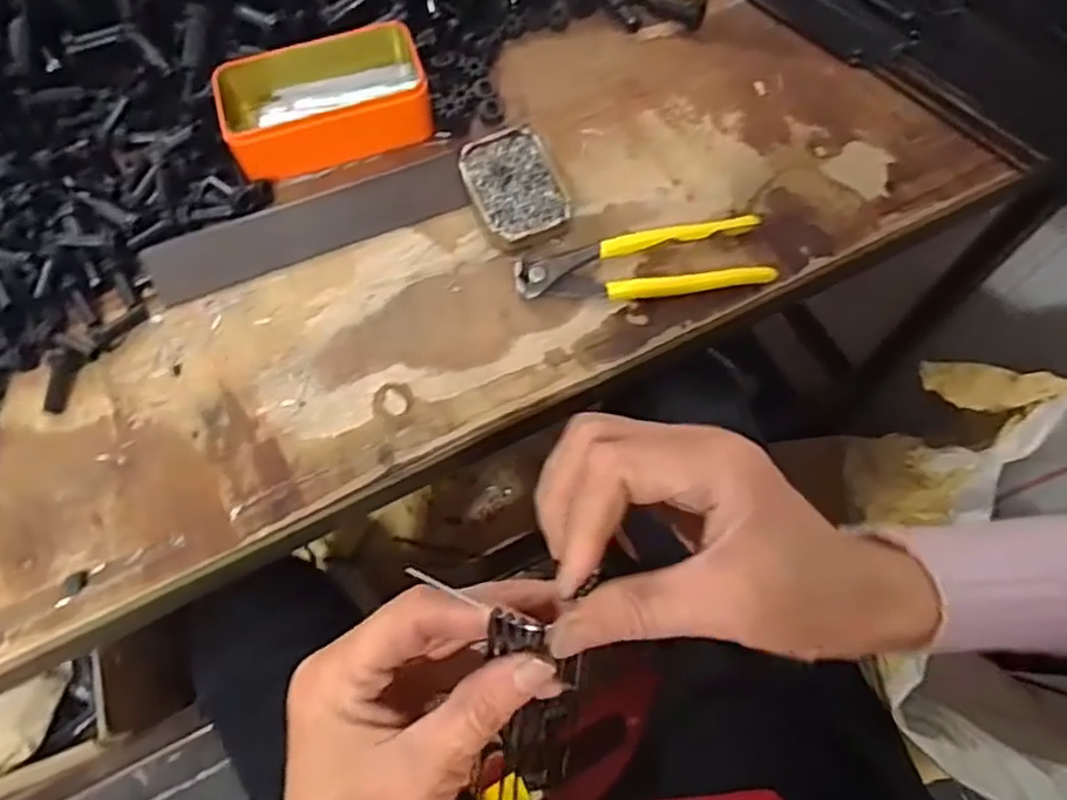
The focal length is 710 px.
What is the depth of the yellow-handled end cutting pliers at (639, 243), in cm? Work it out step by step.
Edges: (516, 286), (751, 213)
Actual size parallel to the image plane: about 16.3 cm
Size in pixels = sqrt((751 - 516)^2 + (286 - 213)^2) = 246 px
Distance = focal length * actual size / size in pixels = 710 * 16.3 / 246 = 47.0 cm
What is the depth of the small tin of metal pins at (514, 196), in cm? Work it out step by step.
Edges: (488, 134), (539, 241)
Actual size parallel to the image plane: about 8.3 cm
Size in pixels = sqrt((539 - 488)^2 + (241 - 134)^2) = 119 px
Distance = focal length * actual size / size in pixels = 710 * 8.3 / 119 = 49.5 cm
